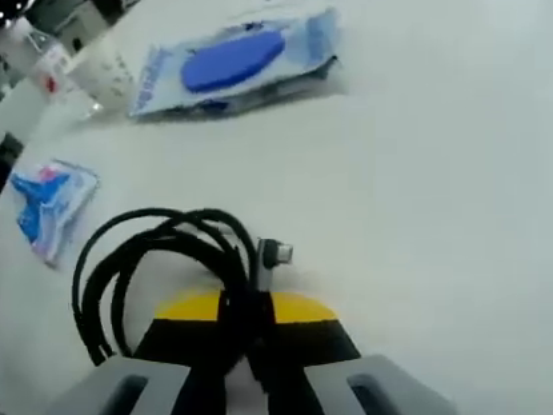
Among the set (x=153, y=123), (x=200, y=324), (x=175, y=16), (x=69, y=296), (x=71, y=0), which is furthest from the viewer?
(x=71, y=0)

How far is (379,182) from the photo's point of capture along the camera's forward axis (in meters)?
0.145

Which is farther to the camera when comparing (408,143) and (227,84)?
(227,84)

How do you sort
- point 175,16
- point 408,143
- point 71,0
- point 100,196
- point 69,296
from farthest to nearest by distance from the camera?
point 71,0, point 175,16, point 100,196, point 69,296, point 408,143

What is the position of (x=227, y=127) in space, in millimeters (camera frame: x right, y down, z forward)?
(-37, -60, 203)

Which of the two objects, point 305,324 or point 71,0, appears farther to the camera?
point 71,0

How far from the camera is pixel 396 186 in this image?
14.1 cm

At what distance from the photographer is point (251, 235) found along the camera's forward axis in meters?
0.157

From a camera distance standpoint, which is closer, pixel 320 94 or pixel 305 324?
pixel 305 324

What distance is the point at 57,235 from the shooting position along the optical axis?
202mm

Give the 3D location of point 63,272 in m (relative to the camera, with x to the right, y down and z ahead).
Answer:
(-0.185, 0.066, 0.194)

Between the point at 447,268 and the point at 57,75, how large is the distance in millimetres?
416

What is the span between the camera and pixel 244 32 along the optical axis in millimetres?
257

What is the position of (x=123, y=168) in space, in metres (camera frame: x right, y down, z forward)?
(-0.137, -0.032, 0.226)

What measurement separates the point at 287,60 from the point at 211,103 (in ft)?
0.231

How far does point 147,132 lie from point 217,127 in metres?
0.083

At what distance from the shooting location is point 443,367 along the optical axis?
95 millimetres

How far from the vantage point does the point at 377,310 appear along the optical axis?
0.118 meters

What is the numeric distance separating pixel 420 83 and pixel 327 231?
12.2cm

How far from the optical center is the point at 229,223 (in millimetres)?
155

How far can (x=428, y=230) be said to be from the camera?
0.412 feet

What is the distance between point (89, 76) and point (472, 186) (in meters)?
0.347

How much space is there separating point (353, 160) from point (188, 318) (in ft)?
0.389
